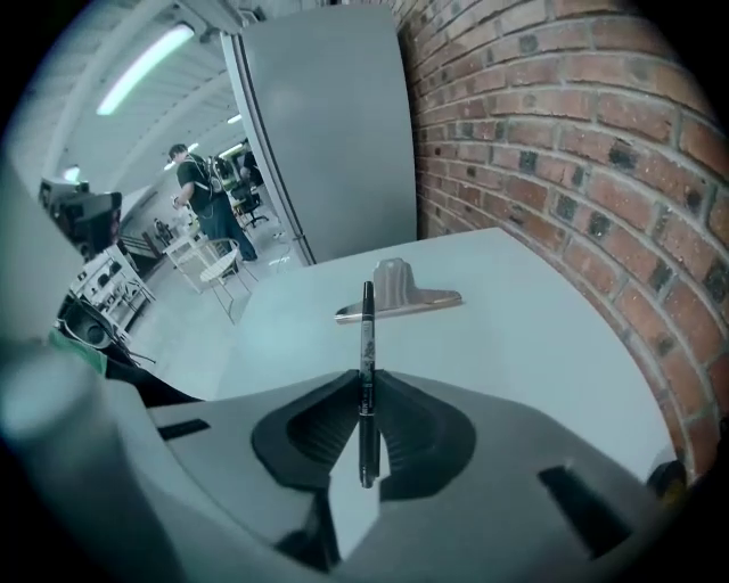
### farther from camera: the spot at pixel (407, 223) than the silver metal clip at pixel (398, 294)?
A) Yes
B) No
A)

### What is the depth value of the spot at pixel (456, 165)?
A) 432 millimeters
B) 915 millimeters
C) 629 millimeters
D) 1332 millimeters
A)

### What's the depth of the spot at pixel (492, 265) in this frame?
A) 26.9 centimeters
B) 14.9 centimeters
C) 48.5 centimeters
A)

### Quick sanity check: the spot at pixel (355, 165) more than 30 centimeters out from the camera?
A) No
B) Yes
B)

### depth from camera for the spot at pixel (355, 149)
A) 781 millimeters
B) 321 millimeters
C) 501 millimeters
C)

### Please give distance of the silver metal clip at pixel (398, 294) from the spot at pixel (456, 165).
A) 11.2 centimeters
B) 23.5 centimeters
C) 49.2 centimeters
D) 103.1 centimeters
C)

